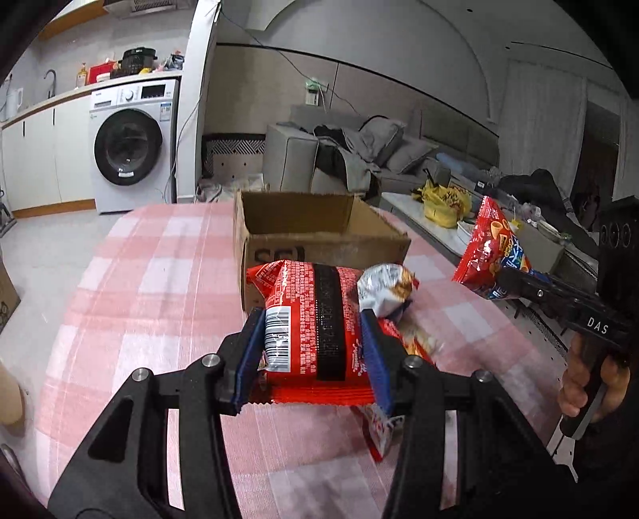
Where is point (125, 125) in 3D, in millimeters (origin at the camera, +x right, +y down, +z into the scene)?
(-1349, -907, 1219)

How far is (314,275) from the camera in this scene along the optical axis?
130 mm

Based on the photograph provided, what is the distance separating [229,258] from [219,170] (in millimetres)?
2134

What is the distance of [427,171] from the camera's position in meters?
1.212

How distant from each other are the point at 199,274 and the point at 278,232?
0.577 feet

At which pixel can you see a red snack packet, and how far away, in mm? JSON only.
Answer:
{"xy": [312, 315], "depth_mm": 111}

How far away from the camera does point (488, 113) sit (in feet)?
9.100

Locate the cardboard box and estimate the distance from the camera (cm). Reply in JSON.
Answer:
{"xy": [320, 240], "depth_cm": 29.8}

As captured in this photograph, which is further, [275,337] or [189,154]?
[189,154]

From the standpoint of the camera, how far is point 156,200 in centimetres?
160.1

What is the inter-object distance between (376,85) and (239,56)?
146.8 centimetres

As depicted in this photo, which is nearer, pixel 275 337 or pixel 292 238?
pixel 275 337

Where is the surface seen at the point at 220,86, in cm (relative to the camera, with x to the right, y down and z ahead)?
(-86.2, -154.0, 180.7)

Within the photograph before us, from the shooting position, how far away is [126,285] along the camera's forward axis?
0.324m

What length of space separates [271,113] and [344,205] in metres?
2.098

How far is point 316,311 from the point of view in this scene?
113 millimetres

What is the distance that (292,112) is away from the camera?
82.97 inches

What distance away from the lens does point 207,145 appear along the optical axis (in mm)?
2064

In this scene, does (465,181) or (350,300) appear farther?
(465,181)

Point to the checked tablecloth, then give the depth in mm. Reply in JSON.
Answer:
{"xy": [132, 288], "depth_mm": 323}
